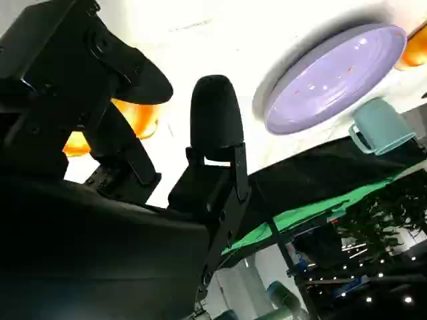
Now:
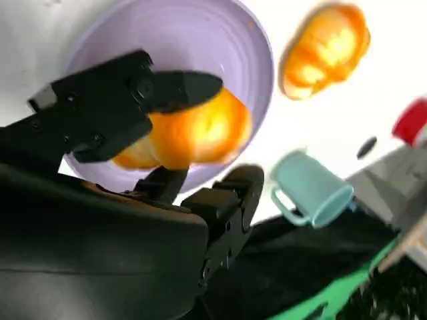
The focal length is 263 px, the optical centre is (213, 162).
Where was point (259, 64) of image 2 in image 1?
[388, 55]
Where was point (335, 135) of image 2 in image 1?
[412, 84]
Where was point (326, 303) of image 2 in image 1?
[347, 200]
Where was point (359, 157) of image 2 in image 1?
[422, 97]
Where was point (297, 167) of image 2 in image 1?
[375, 111]
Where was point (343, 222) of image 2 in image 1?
hidden
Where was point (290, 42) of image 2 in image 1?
[415, 29]
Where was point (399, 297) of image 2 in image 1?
[401, 201]
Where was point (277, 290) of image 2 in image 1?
[315, 187]
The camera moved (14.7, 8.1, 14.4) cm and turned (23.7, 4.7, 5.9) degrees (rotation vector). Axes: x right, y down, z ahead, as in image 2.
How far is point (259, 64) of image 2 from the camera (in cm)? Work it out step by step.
Match in image 1: (388, 55)
Lens distortion: small
Without the rotation = (388, 55) rotated by (-23.7, -4.7, -5.9) degrees = (341, 157)
Disparity in y = 157 - 64 = 93 px
Pixels from centre = 157 - 162 = -5 px
Depth = (focal length * move down - pixels from centre * move ahead) / disparity = (263 * 8.1 - (-5) * 14.4) / 93 = (2130.3 - (-72)) / 93 = 2202.3 / 93 = 23.7 cm
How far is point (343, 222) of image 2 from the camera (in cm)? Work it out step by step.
Match in image 1: hidden, so can't triangulate
Estimated depth ~ 92.2 cm
